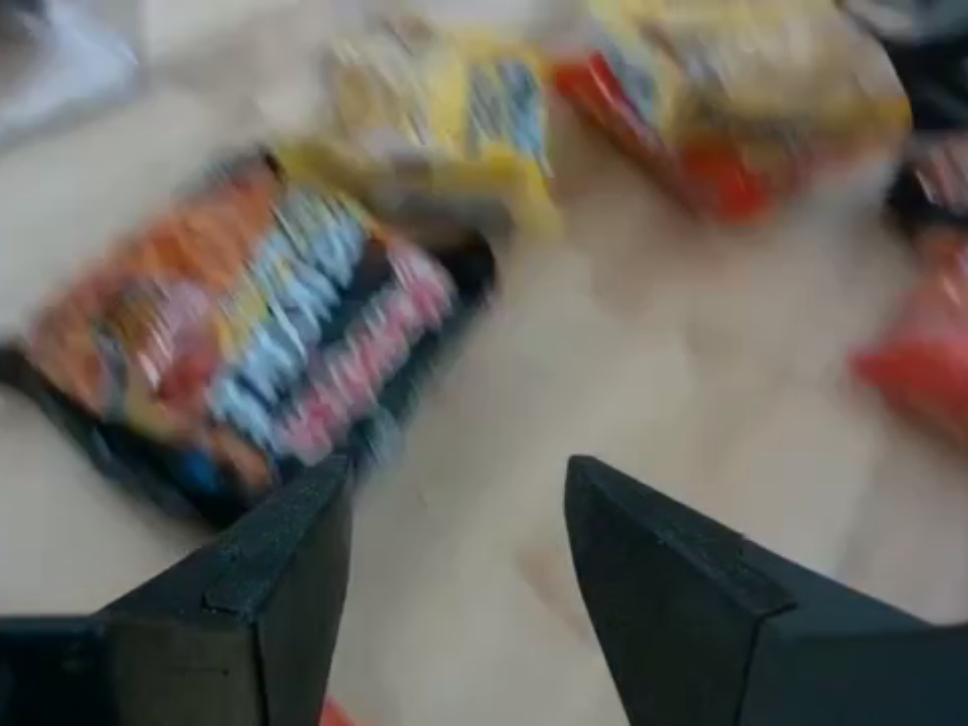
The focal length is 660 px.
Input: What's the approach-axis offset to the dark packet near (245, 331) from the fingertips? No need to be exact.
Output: 0.09 meters.
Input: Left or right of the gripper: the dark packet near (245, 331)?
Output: That's left.
